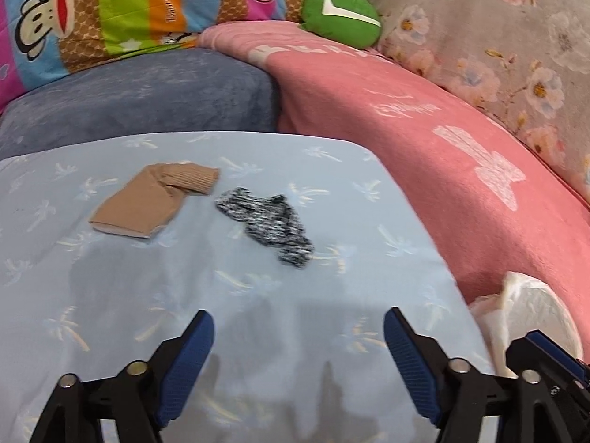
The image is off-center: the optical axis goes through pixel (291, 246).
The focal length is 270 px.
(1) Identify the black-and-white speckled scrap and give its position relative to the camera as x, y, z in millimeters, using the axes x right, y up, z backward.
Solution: [-27, 17, -249]
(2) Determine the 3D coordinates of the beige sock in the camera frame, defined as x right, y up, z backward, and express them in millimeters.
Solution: [-141, 35, -230]
